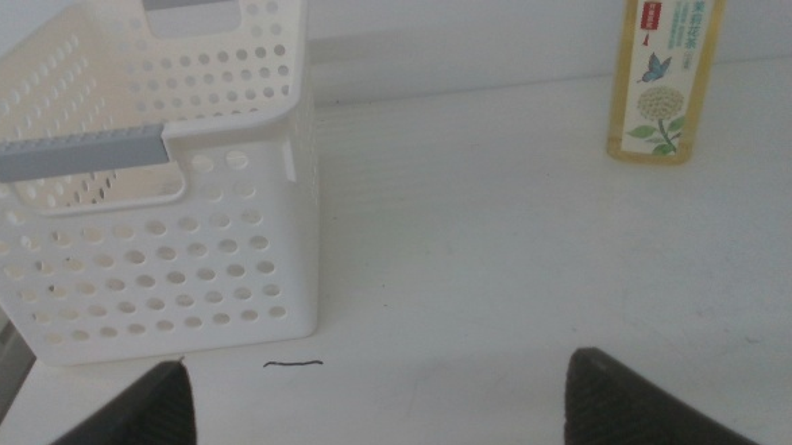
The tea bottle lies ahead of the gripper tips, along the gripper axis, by 0.317 m.
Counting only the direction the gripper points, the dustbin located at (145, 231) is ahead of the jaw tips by 0.159 m.
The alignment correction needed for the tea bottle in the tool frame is 0.198 m right and 0.027 m up.
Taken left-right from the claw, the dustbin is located 0.101 m left.
